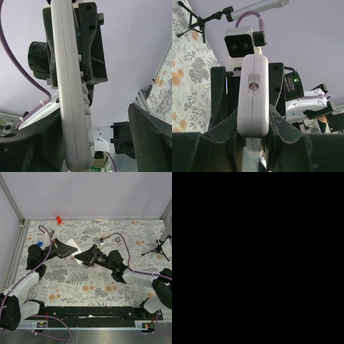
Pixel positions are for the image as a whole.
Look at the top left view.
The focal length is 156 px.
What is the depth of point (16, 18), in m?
0.582
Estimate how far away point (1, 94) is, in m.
0.729
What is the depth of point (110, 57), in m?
0.659
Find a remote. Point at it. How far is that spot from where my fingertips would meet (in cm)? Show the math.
Where the fingertips would meet: at (99, 106), depth ≈ 14.9 cm
Remote: at (70, 89), depth ≈ 10.4 cm
Forward = object depth − fingertip depth = 10.4 − 14.9 = -4.5 cm
Right of the fingertips ≈ -1.9 cm
Down from the fingertips ≈ -1.7 cm
Distance = √(forward² + right² + down²) = √((-4.5)² + (-1.9)² + (-1.7)²) = 5.2 cm
